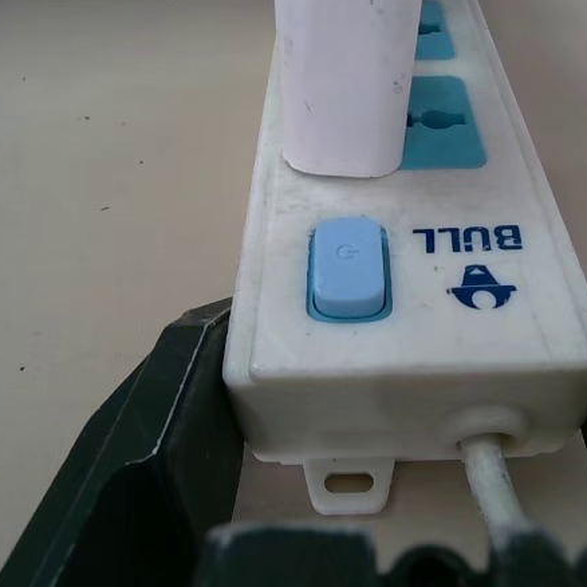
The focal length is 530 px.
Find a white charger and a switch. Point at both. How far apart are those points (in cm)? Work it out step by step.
White charger: pixel (342, 66), depth ≈ 8.0 cm
Switch: pixel (347, 271), depth ≈ 7.8 cm
Difference across the image ≈ 3.1 cm
Depth difference = 8.0 − 7.8 = 0.2 cm
Distance = √(difference across the image² + depth difference²) = √(3.1² + 0.2²) = 3.1 cm
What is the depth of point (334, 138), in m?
0.089
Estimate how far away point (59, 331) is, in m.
0.115
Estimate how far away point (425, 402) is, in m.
0.074
